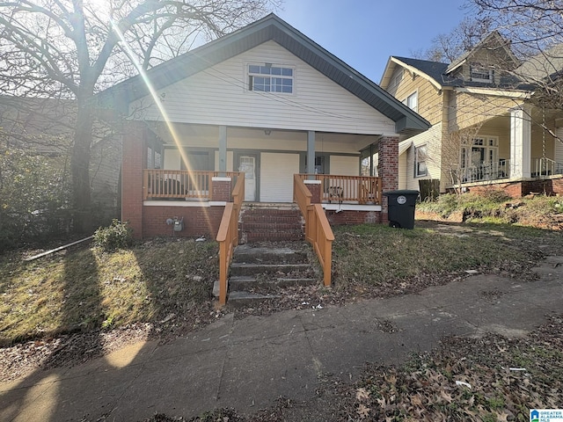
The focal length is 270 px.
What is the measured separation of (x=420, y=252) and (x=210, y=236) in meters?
5.82

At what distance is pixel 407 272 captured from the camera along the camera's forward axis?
555cm

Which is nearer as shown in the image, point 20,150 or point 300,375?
point 300,375

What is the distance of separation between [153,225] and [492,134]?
18486 millimetres

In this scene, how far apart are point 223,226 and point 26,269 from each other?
496 cm

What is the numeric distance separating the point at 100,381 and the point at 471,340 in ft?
14.1

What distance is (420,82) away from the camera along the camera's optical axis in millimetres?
17781

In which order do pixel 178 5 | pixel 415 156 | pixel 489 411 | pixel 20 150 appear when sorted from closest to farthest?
pixel 489 411
pixel 20 150
pixel 178 5
pixel 415 156

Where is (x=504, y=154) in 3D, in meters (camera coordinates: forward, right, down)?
(16.02, 12.99, -3.30)

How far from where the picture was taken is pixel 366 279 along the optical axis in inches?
207

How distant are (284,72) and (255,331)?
9.24 meters

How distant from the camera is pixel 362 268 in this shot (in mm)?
5562

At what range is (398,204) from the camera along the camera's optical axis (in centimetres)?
881

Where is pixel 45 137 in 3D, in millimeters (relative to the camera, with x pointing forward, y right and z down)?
(8234, -7073, -2199)

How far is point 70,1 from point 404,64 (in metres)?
18.1

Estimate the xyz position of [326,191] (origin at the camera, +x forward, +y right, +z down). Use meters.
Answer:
(12.45, 2.05, -0.90)

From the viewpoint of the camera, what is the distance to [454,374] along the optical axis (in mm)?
2645

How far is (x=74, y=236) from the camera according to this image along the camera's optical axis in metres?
9.02

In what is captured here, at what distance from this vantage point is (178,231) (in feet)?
28.4

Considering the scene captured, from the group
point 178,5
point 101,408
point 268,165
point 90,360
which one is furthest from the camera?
point 268,165

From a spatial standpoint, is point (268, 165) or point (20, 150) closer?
point (20, 150)

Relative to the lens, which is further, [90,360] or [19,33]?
[19,33]

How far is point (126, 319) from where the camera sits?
4.41m
